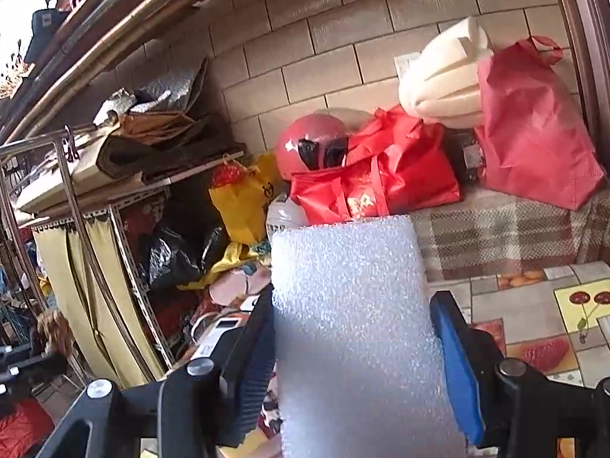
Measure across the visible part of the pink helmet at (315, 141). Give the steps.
Physical size ~ 21.4 cm
Opposite edges: (274, 154), (347, 132)
Size in pixels = sqrt((347 - 274)**2 + (154 - 132)**2) = 76 px
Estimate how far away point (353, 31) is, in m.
0.994
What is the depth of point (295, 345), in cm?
10.9
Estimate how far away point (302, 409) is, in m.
0.098
